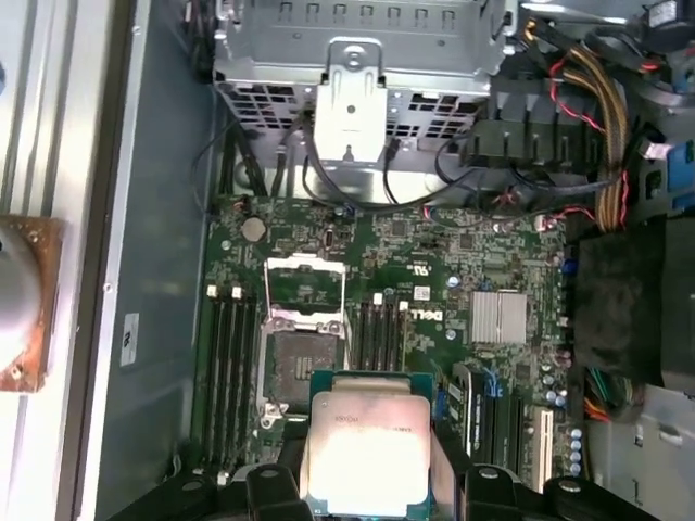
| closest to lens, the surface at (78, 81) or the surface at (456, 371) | the surface at (456, 371) |
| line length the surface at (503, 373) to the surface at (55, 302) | 0.40 m |
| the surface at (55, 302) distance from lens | 0.39 m |
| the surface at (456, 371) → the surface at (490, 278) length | 0.09 m |
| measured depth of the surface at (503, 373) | 0.36 m |
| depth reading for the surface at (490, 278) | 0.36 m |
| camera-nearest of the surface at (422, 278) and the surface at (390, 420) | the surface at (390, 420) |
